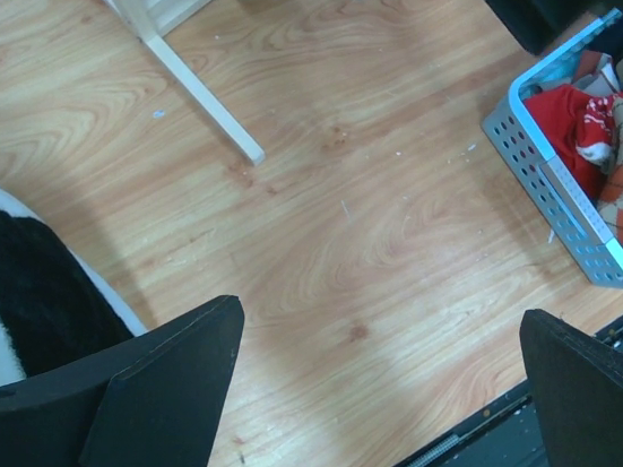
Q1. Out of the spot at <135, 364> and the spot at <444, 81>, which is closer in?
A1. The spot at <135, 364>.

Q2. Out of the spot at <416, 252> and the spot at <197, 412>, which is closer in?
A2. The spot at <197, 412>.

Q3. distance from camera to the spot at <355, 407>?
A3. 41.0 centimetres.

Q4. What's the depth to the spot at <499, 189>?
A4. 43.7 centimetres.

